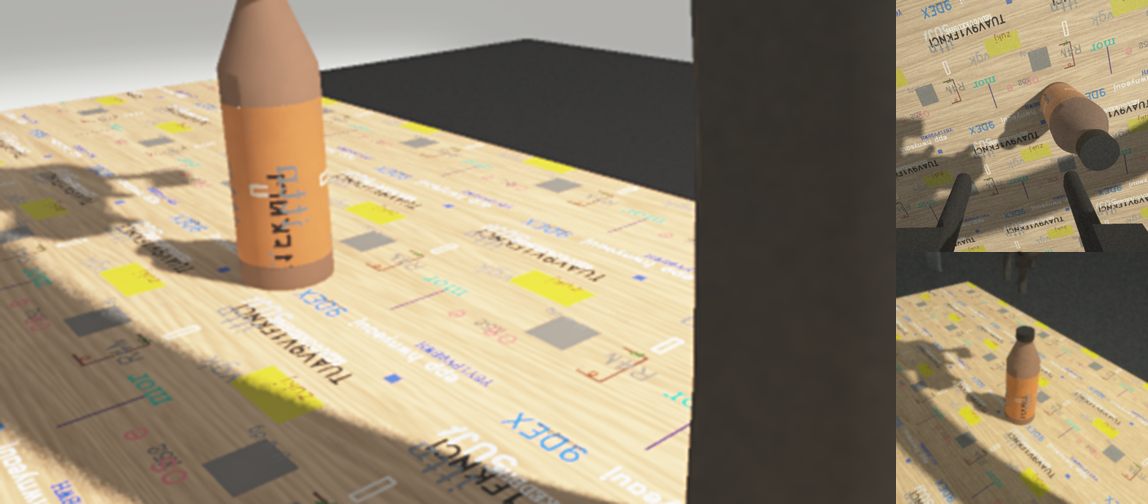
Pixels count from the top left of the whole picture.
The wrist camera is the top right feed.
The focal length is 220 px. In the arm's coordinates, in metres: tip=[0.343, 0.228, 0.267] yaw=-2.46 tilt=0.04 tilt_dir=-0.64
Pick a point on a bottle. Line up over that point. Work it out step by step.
Bottle: at (1079, 126)
Spot straight below the gripper: (1017, 96)
Error right in the picture ~ 0.052 m
Error up in the picture ~ 0.005 m (measured in the arm's xy plane; from this camera angle, the point appears below the landing spot)
Picture right, in the arm's axes = (cos(yaw), sin(yaw)) = (cos(-2.46), sin(-2.46)) = (-0.777, -0.630)
Picture up, in the arm's axes = (-sin(yaw), cos(yaw)) = (0.630, -0.777)
Move = error right * picture right + error up * picture up = 0.052 * (-0.777, -0.630) + 0.005 * (0.630, -0.777) = (-0.037, -0.037) m
Goal = tip + move = (0.343, 0.228) + (-0.037, -0.037) = (0.306, 0.191) m
Distance to move = sqrt((-0.037)**2 + (-0.037)**2) = 0.052 m
Already lined up (within 0.02 m)? 0.052 >= 0.02, so no
